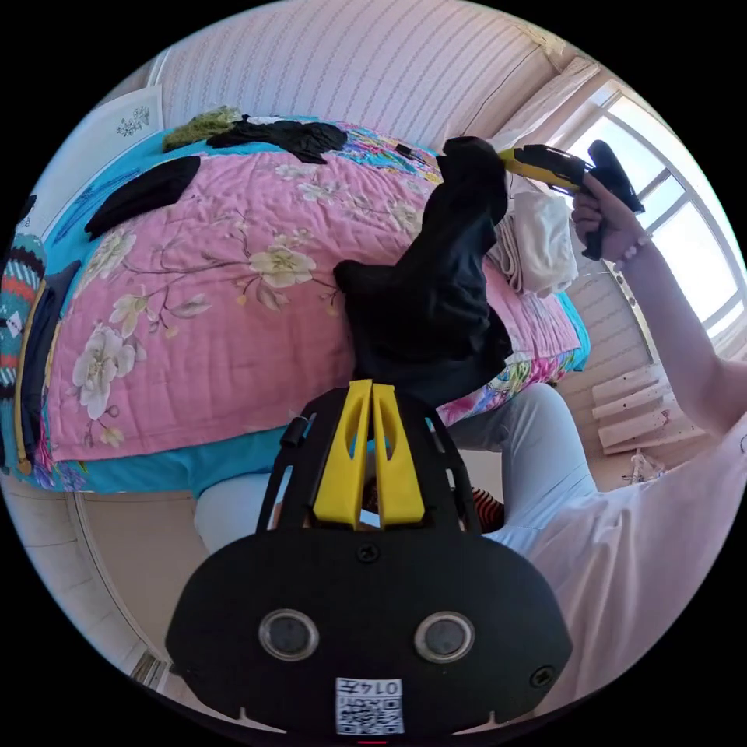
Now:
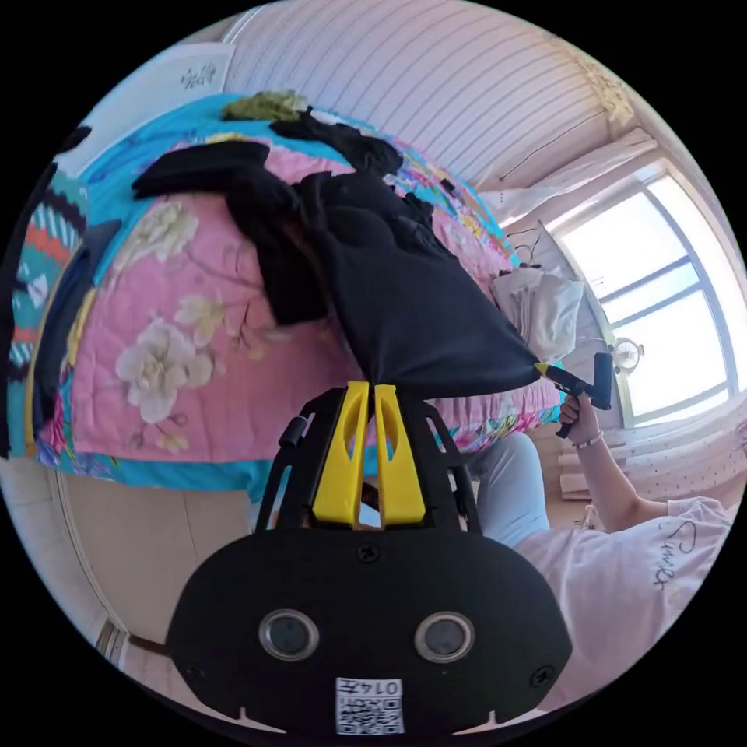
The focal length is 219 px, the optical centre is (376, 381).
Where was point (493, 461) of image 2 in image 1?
[513, 422]
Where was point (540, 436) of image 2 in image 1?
[566, 390]
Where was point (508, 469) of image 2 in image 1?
[532, 428]
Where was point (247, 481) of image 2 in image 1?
[185, 473]
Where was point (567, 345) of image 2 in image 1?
[569, 270]
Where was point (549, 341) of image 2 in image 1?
[546, 268]
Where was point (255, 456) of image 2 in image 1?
[181, 442]
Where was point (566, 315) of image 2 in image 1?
[557, 237]
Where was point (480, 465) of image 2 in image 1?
[499, 430]
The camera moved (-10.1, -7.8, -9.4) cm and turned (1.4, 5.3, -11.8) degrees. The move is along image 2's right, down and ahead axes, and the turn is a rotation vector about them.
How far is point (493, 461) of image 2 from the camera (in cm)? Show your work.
Same point in image 1: (513, 422)
Lens distortion: too large to triangulate
Depth by eye ≈ 64.5 cm
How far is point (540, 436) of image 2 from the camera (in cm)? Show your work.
Same point in image 1: (566, 390)
Lens distortion: too large to triangulate
Depth by eye ≈ 164.0 cm
